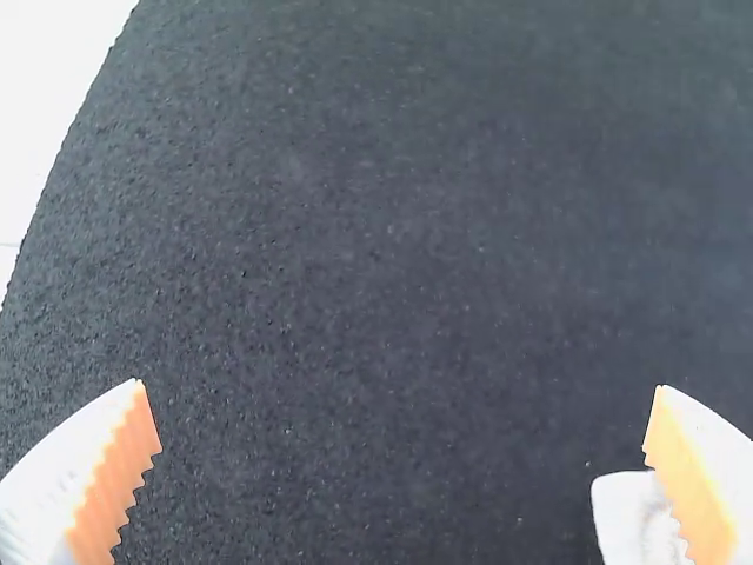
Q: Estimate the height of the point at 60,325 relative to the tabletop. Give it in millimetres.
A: 0 millimetres
